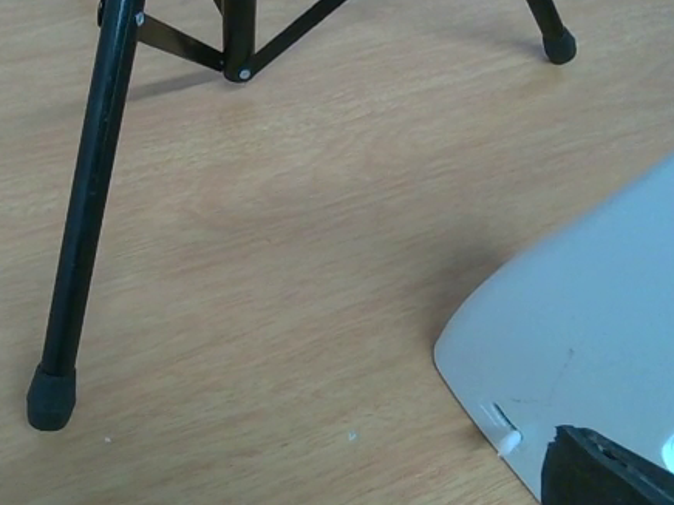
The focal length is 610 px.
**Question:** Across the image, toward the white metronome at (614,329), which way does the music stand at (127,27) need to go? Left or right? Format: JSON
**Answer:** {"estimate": "right"}

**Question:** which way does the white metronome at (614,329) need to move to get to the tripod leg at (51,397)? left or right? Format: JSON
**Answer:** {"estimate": "left"}

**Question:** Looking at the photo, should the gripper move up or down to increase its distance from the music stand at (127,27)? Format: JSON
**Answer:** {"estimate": "down"}

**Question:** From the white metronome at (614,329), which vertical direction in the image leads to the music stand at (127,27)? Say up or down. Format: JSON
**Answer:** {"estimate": "up"}

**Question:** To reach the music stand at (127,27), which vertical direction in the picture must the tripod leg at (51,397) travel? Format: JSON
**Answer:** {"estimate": "up"}

